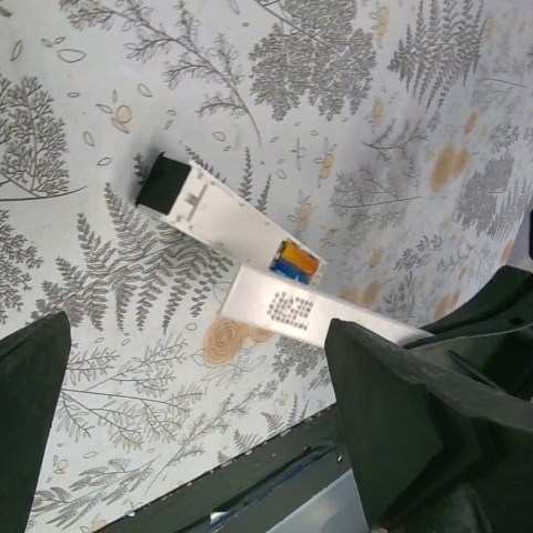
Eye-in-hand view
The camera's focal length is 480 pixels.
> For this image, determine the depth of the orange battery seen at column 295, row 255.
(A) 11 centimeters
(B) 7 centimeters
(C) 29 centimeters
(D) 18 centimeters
C
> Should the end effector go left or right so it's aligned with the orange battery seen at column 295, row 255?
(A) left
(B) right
B
